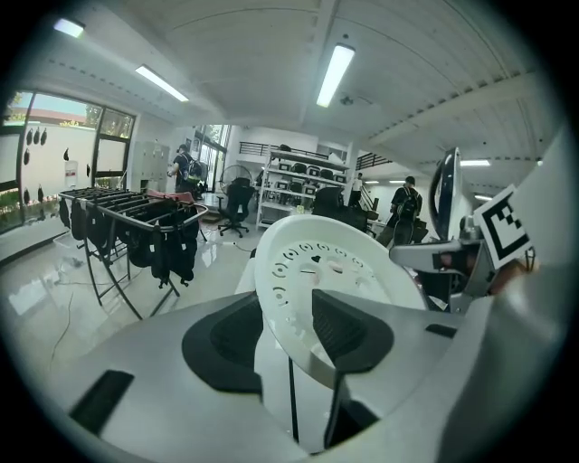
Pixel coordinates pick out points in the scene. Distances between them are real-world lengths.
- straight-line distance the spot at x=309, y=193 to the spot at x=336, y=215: 2.3 meters
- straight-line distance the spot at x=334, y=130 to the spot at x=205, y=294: 4.1 meters
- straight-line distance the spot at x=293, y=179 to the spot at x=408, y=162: 3.7 meters
